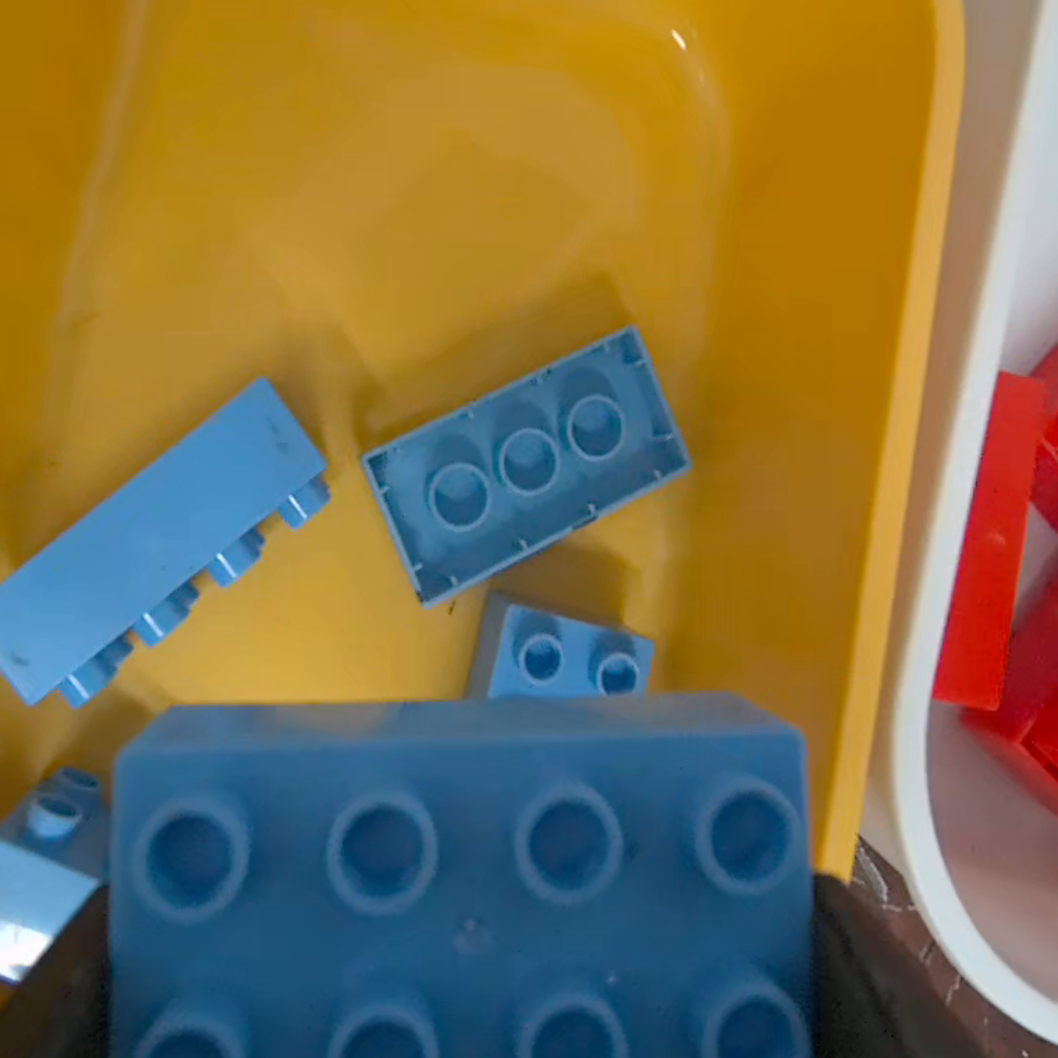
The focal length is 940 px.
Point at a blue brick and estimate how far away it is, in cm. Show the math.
Position in the image: (462, 911)
Endpoints: (110, 928), (809, 913)
Size in the image = √((809 - 110)² + (928 - 913)²) = 699 px
Physical size ≈ 6.0 cm
Distance from the camera = focal length × physical size / size in the image = 940 × 6.0 / 699 = 8.1 cm
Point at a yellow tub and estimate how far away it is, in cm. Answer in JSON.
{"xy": [415, 22], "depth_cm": 20.5}
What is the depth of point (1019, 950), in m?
0.170
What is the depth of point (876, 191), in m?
0.165
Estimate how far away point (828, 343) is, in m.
0.171
